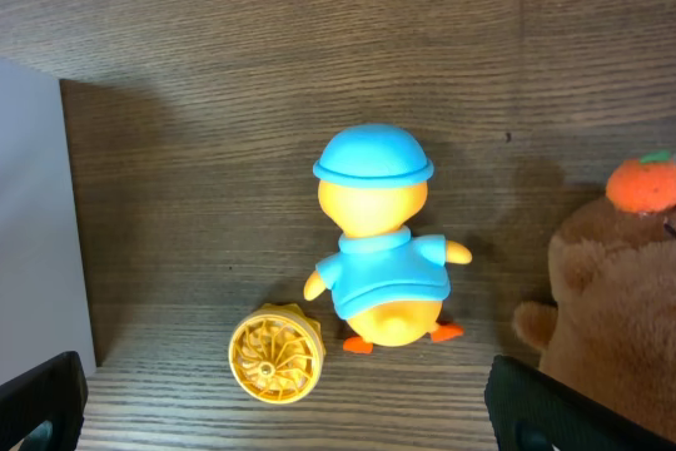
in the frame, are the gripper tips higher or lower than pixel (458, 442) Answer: Higher.
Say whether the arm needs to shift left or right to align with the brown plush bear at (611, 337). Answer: right
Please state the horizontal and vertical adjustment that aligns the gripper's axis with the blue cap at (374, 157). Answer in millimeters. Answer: right: 36, up: 25
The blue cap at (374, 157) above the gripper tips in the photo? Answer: Yes.
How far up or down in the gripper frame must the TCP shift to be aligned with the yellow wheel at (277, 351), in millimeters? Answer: down: 78
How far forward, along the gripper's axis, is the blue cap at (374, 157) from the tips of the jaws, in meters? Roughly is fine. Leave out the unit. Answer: 0.10
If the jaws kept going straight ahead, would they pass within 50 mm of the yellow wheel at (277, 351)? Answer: No.
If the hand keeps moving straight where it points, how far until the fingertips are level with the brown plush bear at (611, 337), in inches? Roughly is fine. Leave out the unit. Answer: 2
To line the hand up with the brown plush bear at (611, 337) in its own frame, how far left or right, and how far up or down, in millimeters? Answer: right: 117, down: 27
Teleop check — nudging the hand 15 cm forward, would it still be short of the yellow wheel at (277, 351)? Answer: No.
